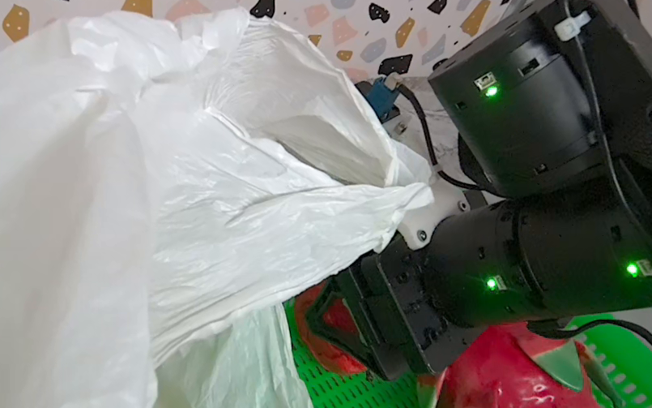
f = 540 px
1. Between the spot at pixel (x=565, y=301) and the spot at pixel (x=588, y=358), which is at greater depth?
A. the spot at pixel (x=588, y=358) B. the spot at pixel (x=565, y=301)
A
2. What is the distance between the camera and the spot at pixel (x=539, y=149)?
A. 16.7 inches B. 9.3 inches C. 5.2 inches
B
3. distance from the spot at pixel (x=539, y=149) to the spot at pixel (x=581, y=98)?
A. 0.9 inches B. 0.2 inches C. 0.4 inches
A
4. For the spot at pixel (x=121, y=0) and the spot at pixel (x=581, y=98), whose distance to the camera is larger?
A. the spot at pixel (x=581, y=98) B. the spot at pixel (x=121, y=0)
B
5. Need to know the nearer one: the spot at pixel (x=607, y=298) or the spot at pixel (x=327, y=92).
A. the spot at pixel (x=607, y=298) B. the spot at pixel (x=327, y=92)
B
6. The spot at pixel (x=121, y=0) is how far from the spot at pixel (x=327, y=92)?
A. 7.4 inches B. 15.6 inches
B
